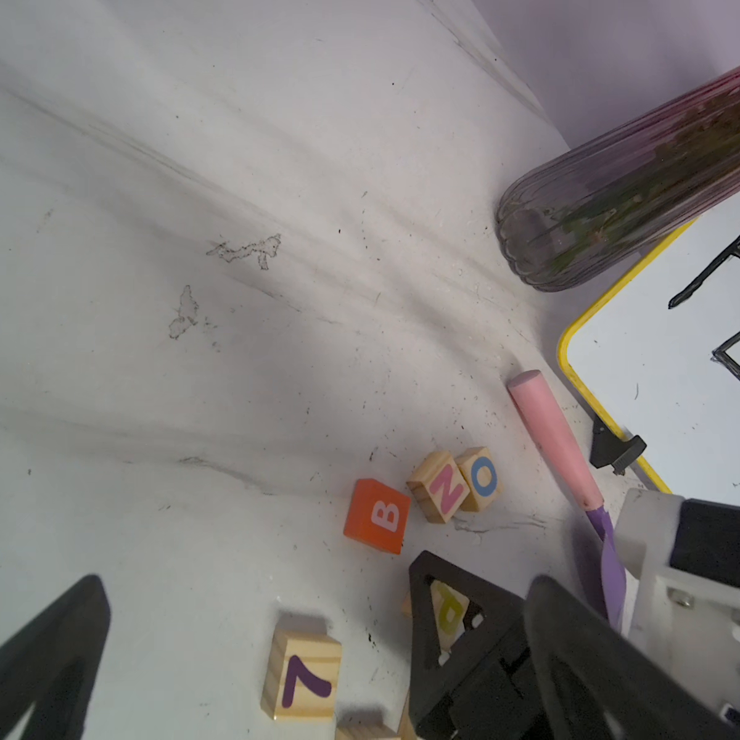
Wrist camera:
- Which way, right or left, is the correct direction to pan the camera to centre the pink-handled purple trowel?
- Right.
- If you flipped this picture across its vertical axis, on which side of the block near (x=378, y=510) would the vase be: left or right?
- Left.
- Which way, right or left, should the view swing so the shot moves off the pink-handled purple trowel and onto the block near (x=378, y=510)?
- Left.
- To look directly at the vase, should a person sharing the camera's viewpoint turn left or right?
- Right.
